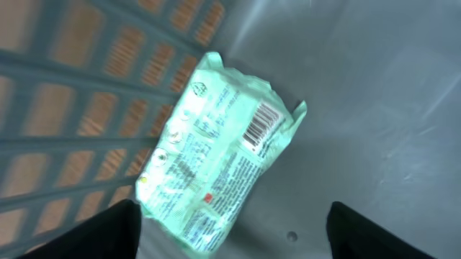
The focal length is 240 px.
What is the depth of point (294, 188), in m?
0.152
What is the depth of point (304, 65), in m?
0.145
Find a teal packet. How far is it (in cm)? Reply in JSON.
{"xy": [231, 126], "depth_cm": 14.3}
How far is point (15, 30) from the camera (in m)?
0.076
